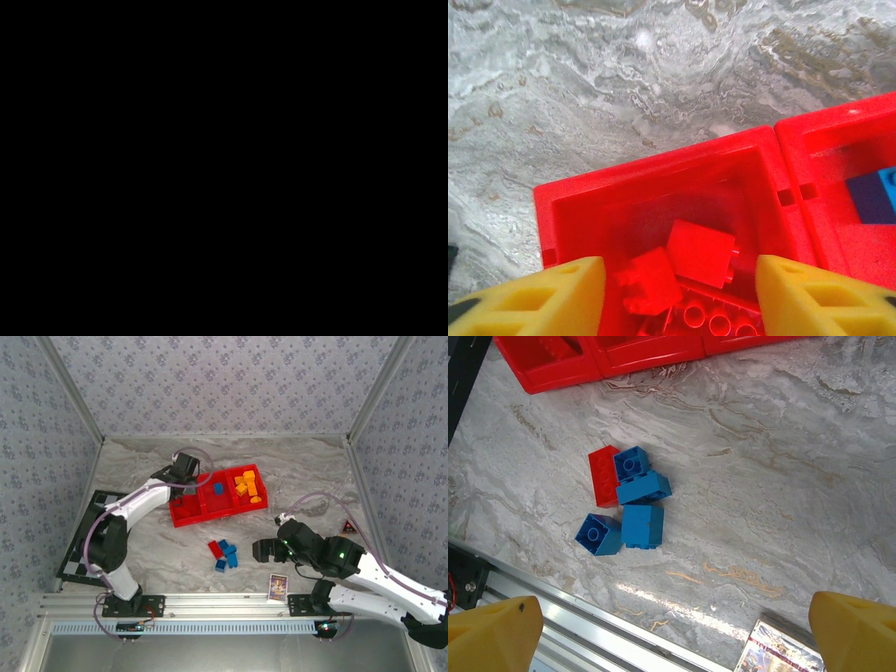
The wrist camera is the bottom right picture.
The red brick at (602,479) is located 9.1 in from the end effector's fingertips.
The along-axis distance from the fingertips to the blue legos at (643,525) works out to 6.4 in.
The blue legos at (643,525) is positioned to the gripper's left.
